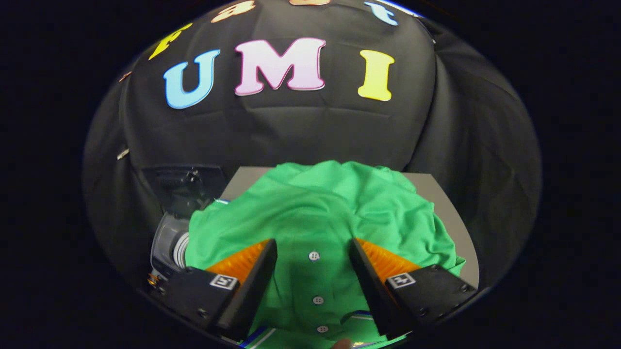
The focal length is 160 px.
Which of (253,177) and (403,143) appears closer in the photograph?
(253,177)

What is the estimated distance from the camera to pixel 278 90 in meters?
0.518

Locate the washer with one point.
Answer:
(170,242)

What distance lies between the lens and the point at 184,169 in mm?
277

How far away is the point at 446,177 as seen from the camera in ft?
1.852

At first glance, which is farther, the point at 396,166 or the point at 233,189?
the point at 396,166

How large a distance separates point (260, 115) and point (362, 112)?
43.3cm

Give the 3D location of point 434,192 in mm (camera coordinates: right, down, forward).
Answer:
(216, 23, 228)

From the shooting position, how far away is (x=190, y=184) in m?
0.303

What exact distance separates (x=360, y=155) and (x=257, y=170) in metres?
0.598

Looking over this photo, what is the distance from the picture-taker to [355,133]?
680mm

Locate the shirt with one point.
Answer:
(310, 213)

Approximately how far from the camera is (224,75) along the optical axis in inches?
16.37

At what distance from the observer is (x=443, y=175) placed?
576 millimetres

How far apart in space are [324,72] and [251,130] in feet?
1.350

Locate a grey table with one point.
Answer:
(456, 218)

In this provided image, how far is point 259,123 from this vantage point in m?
0.595

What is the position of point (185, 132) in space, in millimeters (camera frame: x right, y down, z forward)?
(-612, -266, 527)

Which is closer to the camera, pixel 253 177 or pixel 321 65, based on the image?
pixel 253 177

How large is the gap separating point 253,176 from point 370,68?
0.663 m
